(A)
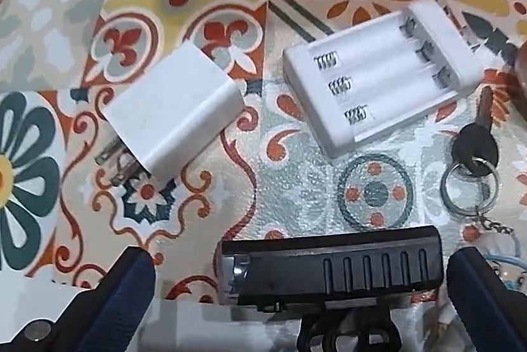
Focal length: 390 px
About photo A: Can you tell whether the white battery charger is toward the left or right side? Right
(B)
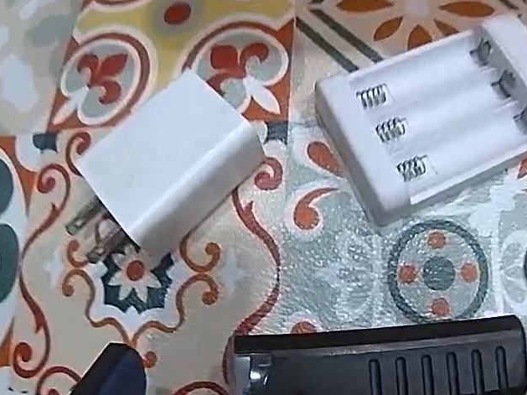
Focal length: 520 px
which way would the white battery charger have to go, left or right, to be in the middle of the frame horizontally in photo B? Left
